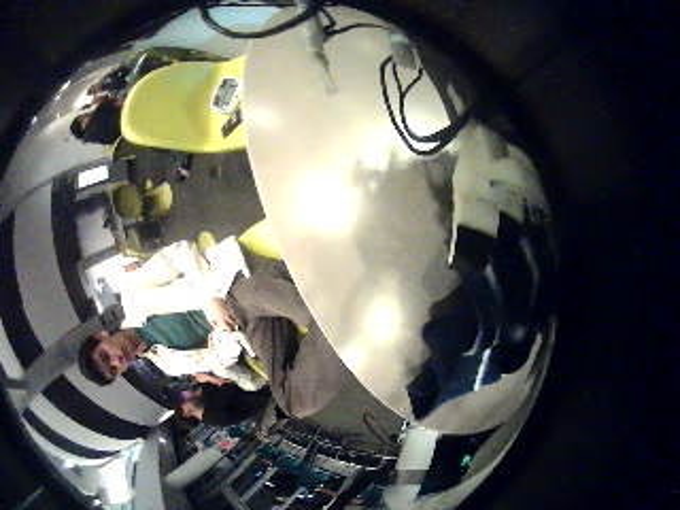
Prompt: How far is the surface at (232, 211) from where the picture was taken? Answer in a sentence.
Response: The depth of the surface at (232, 211) is 50.7in.

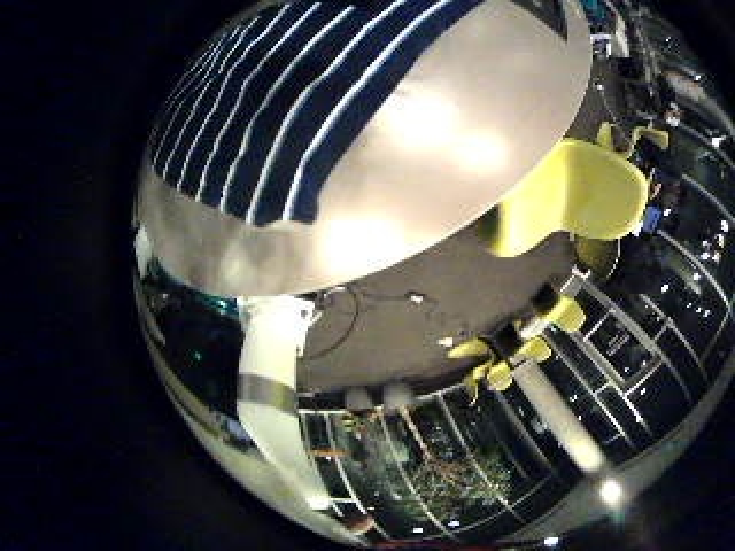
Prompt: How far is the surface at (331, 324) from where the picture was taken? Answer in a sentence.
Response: The depth of the surface at (331, 324) is 45.5in.

